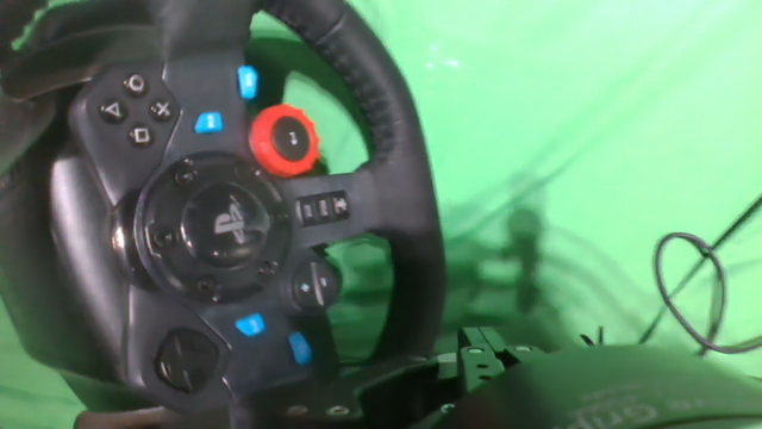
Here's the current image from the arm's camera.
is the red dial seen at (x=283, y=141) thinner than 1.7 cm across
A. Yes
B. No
B. No
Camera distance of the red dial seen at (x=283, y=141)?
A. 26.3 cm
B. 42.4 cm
A. 26.3 cm
